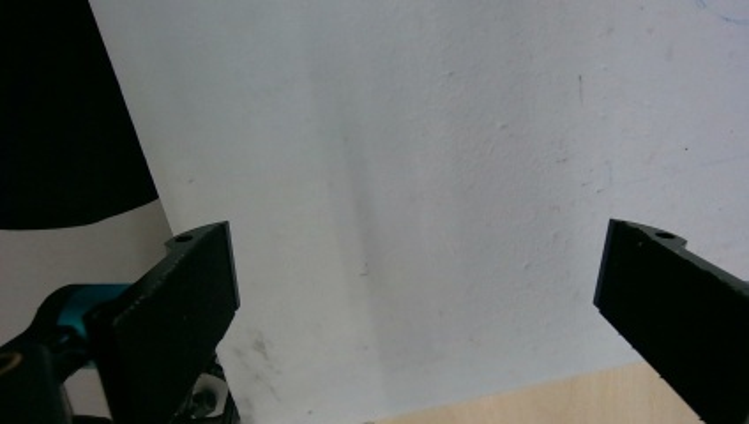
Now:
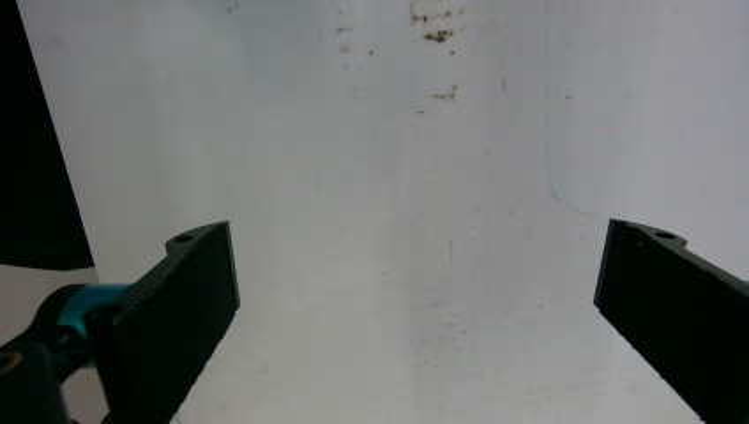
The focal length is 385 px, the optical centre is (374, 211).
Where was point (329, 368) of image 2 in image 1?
[445, 258]
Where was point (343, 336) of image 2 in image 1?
[460, 215]
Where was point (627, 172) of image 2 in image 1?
out of view
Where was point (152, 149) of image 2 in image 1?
out of view
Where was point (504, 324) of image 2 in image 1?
[646, 175]
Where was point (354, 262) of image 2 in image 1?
[468, 115]
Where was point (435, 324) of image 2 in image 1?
[567, 185]
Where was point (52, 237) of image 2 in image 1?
[75, 177]
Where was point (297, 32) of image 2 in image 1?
out of view
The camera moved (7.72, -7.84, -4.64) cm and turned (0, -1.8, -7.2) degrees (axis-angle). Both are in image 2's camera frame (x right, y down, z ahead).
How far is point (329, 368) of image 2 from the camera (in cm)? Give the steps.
In image 1: (445, 258)
Lens distortion: small
Corrected for the turn = (445, 258) rotated by (0, 1.8, 7.2) degrees = (451, 268)
Parallax in x = 451 - 329 = 122 px
Pixels from centre = 451 - 374 = 77 px
Depth = (focal length * move right - pixels from centre * move ahead) / parallax = (385 * 7.72 - 77 * (-4.64)) / 122 = (2972.2 - (-357.28)) / 122 = 3329.48 / 122 = 27.3 cm
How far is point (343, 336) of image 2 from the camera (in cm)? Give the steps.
In image 1: (460, 215)
Lens distortion: small
Corrected for the turn = (460, 215) rotated by (0, 1.8, 7.2) degrees = (472, 227)
Parallax in x = 472 - 343 = 129 px
Pixels from centre = 472 - 374 = 98 px
Depth = (focal length * move right - pixels from centre * move ahead) / parallax = (385 * 7.72 - 98 * (-4.64)) / 129 = (2972.2 - (-454.72)) / 129 = 3426.92 / 129 = 26.6 cm
